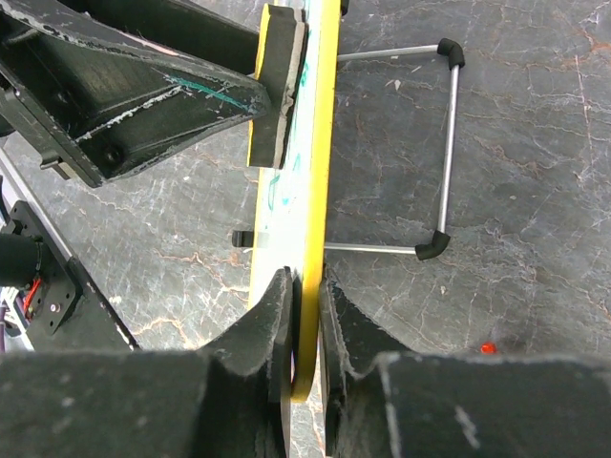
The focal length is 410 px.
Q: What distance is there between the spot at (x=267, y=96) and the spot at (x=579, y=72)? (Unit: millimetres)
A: 206 mm
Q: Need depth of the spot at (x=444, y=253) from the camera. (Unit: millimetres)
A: 276 mm
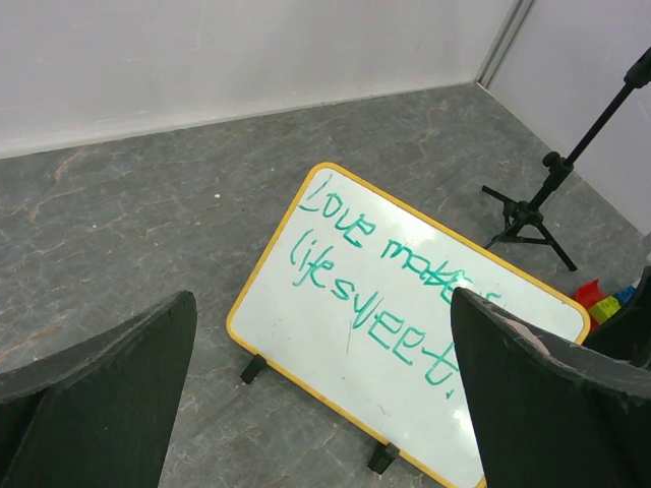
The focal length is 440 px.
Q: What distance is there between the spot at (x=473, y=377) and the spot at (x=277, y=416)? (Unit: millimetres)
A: 359 mm
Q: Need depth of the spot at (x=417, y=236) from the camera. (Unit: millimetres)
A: 421 mm
